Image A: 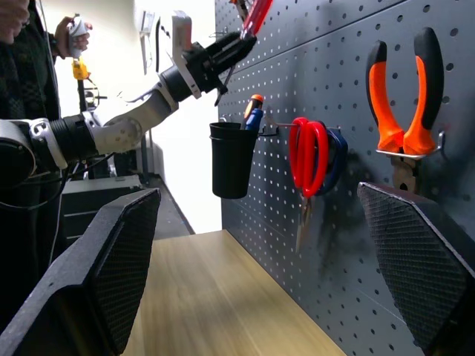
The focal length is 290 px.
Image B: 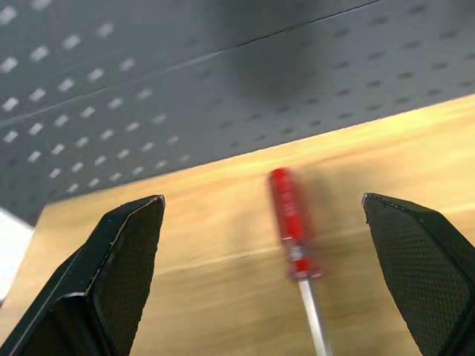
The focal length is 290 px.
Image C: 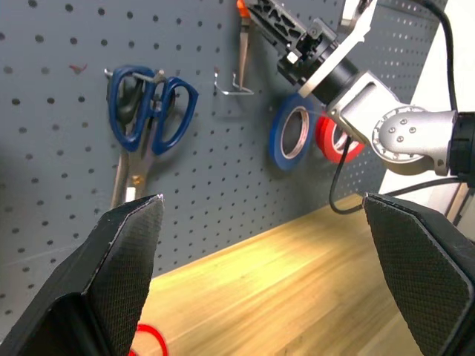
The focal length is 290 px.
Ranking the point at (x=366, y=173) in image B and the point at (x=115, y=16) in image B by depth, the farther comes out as the point at (x=366, y=173) in image B.
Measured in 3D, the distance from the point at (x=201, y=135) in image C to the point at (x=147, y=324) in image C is 241 millimetres.
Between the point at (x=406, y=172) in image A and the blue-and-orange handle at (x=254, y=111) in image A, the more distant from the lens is the blue-and-orange handle at (x=254, y=111) in image A.
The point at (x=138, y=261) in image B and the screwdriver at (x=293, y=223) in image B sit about 149 millimetres from each other.
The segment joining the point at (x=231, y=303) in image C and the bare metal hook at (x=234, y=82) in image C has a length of 292 millimetres.
